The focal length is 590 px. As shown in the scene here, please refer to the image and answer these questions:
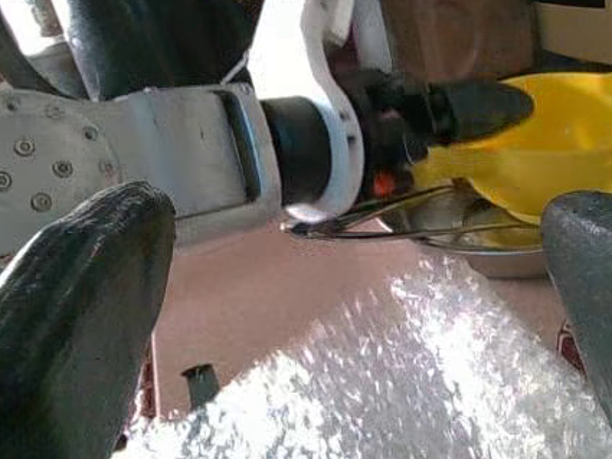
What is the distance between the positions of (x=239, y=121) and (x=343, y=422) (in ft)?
0.39

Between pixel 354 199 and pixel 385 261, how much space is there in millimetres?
96

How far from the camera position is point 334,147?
0.24m

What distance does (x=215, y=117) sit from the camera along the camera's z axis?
0.22m

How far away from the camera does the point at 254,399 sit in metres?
0.24

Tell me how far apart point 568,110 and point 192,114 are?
0.23 metres

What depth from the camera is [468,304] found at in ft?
0.70

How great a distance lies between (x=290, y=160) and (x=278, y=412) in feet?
0.32

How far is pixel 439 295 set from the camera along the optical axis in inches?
8.93

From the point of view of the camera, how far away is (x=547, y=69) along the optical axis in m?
0.50

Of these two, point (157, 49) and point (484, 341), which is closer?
point (484, 341)

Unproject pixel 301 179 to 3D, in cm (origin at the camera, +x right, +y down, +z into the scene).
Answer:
(-0.2, -2.1, 23.5)

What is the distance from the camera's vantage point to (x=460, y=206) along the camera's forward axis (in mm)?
320

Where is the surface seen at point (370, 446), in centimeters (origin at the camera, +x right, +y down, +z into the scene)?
(2.1, 7.2, 19.7)

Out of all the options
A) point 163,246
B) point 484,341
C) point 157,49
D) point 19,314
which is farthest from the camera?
point 157,49

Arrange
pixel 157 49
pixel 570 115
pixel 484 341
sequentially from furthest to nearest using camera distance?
pixel 157 49, pixel 570 115, pixel 484 341

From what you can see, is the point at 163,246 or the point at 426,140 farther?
the point at 426,140

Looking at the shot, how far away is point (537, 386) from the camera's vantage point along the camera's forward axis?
0.17 metres

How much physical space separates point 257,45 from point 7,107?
13.3 centimetres

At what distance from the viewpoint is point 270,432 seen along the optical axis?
0.22 meters

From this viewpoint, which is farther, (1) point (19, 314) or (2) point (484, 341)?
(2) point (484, 341)

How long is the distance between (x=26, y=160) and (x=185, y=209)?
5.4 cm

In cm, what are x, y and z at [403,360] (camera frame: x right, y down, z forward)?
(3.7, 4.9, 22.2)
